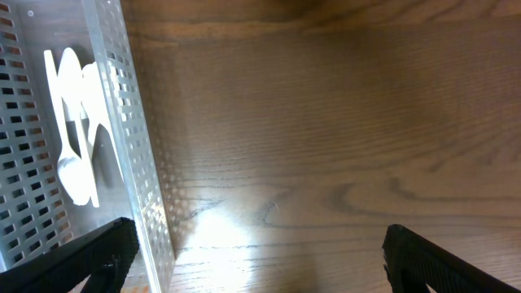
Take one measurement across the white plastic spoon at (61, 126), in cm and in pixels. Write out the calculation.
Real span: about 16.7 cm
Endpoints: (46, 50), (77, 204)
Apparent span = sqrt((77 - 46)^2 + (204 - 50)^2) = 157 px
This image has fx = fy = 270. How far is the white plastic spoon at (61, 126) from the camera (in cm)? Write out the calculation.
Depth = focal length * real span / apparent span = 270 * 16.7 / 157 = 28.7 cm
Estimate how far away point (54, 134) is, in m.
0.28
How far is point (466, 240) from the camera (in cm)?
34.9
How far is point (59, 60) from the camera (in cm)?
27.5
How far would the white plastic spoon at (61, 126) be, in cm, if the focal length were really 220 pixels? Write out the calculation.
Depth = focal length * real span / apparent span = 220 * 16.7 / 157 = 23.4 cm
